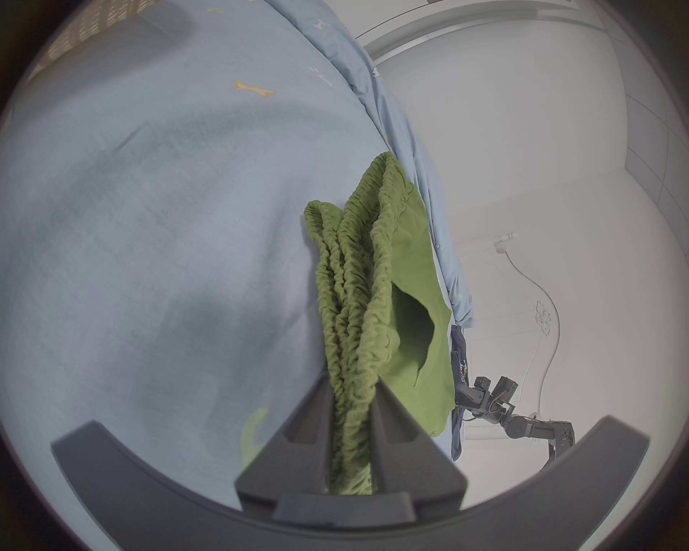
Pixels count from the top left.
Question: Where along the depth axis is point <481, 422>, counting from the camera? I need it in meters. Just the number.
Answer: 0.726

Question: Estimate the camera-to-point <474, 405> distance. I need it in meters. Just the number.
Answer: 0.329

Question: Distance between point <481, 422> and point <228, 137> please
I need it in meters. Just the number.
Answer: 1.405

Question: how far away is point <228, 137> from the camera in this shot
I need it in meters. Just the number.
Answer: 0.081

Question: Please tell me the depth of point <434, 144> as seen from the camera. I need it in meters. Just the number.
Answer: 1.219

